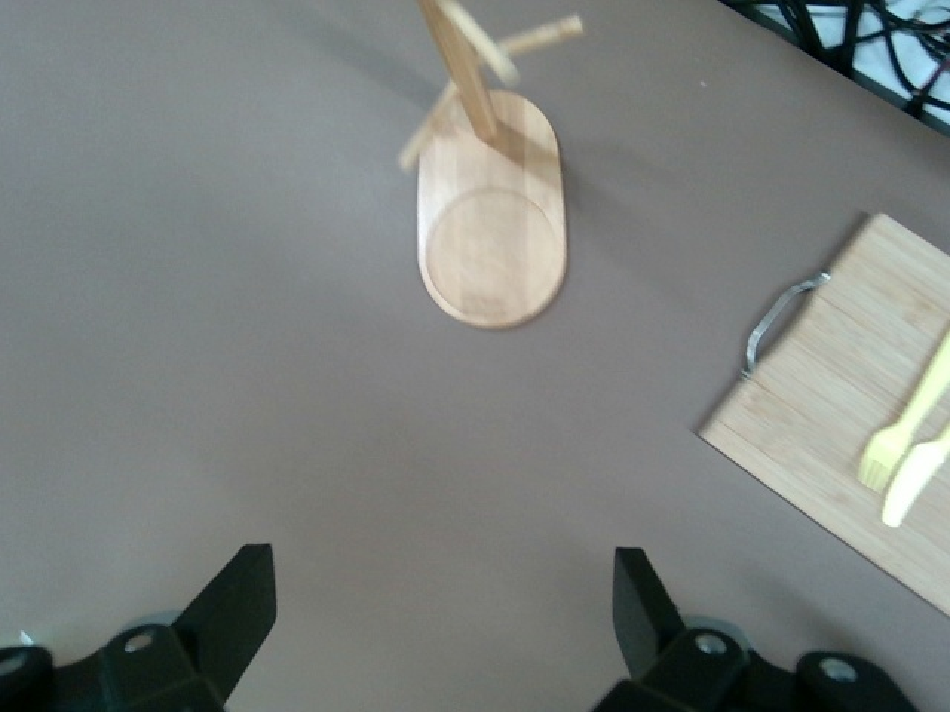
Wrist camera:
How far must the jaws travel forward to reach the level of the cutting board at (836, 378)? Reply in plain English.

12.7 inches along the approach axis.

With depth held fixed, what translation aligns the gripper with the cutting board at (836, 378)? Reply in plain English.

Move 12.3 inches right and 0.8 inches up to align with the cutting board at (836, 378).

